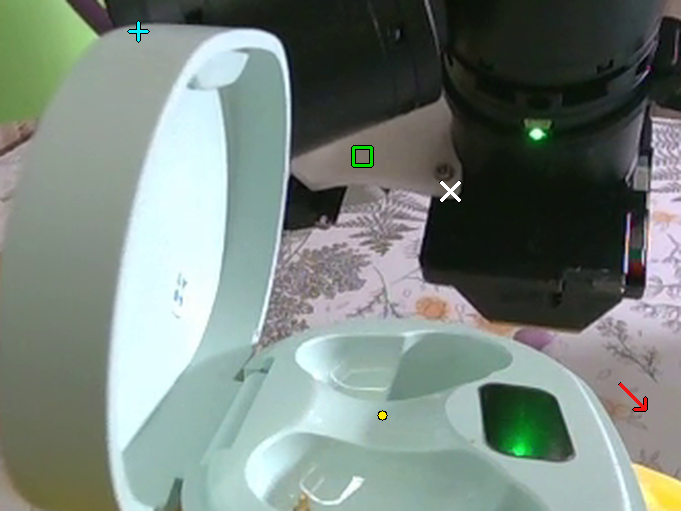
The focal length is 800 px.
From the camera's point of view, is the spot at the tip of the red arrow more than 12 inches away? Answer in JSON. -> {"estimate": true}
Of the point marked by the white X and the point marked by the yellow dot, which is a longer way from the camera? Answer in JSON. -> {"estimate": "point marked by the white X"}
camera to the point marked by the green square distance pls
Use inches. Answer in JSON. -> {"estimate_in": 9.8}
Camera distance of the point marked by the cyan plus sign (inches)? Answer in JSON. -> {"estimate_in": 2.6}
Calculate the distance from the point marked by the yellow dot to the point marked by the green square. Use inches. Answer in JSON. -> {"estimate_in": 6.9}
